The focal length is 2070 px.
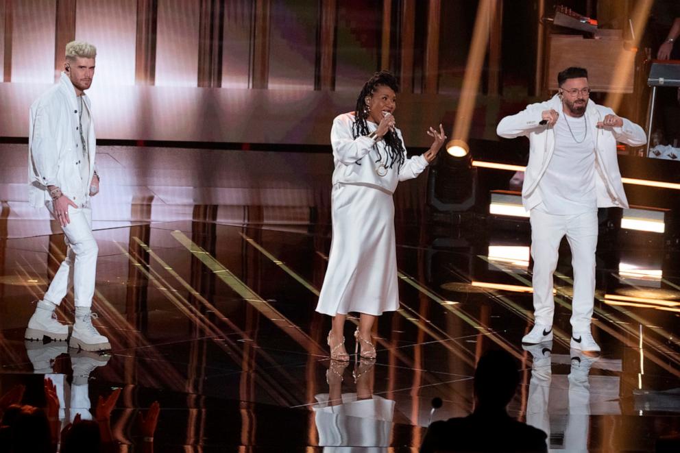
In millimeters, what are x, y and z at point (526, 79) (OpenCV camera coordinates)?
(3652, -2892, 40687)

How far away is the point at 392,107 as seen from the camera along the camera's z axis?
1204 centimetres

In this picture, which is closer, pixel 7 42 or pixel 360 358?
pixel 360 358

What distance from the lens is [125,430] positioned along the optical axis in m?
8.48

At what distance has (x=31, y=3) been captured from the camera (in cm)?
3747

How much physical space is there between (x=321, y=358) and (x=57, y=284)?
1.66 metres

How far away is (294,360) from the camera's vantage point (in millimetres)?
11805

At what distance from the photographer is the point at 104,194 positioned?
24406mm

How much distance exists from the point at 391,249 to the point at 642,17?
17074 mm

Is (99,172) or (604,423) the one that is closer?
(604,423)

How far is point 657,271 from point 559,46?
5815 millimetres

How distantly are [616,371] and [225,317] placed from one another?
9.86ft

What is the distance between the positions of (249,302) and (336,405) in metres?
4.52

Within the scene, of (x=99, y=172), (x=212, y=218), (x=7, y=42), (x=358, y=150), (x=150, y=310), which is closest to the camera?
(x=358, y=150)

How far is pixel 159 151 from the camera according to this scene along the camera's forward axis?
1441 inches

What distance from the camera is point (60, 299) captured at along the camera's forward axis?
486 inches

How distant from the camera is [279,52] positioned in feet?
132

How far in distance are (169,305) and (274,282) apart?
1.82m

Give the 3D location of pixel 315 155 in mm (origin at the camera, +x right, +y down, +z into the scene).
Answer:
(-447, -1297, 38094)

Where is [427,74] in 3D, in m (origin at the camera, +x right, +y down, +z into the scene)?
(1.71, -2.97, 40.53)

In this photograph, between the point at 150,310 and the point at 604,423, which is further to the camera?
the point at 150,310

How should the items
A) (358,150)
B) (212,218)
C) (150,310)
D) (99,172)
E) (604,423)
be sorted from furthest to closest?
(99,172), (212,218), (150,310), (358,150), (604,423)

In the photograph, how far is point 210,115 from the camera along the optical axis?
1558 inches
